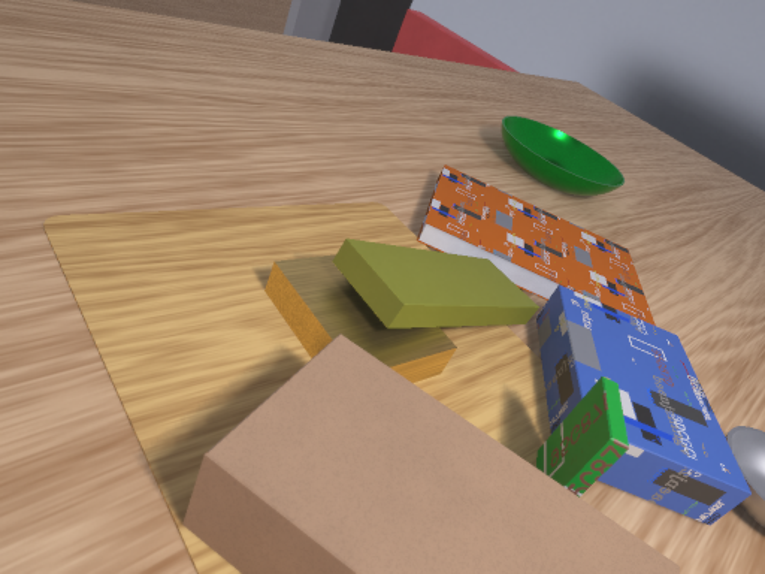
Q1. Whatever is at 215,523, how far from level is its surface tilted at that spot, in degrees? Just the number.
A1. 90

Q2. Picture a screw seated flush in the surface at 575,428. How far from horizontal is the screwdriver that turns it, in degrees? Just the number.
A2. 0

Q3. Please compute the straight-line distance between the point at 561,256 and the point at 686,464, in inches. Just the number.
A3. 10.2

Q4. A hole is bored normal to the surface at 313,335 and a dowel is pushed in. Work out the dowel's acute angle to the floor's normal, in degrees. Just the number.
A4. 90

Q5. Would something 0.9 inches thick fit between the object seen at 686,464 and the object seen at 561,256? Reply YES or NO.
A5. YES

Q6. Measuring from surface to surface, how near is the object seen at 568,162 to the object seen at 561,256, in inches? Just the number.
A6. 4.2

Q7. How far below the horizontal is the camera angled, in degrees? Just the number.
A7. 33

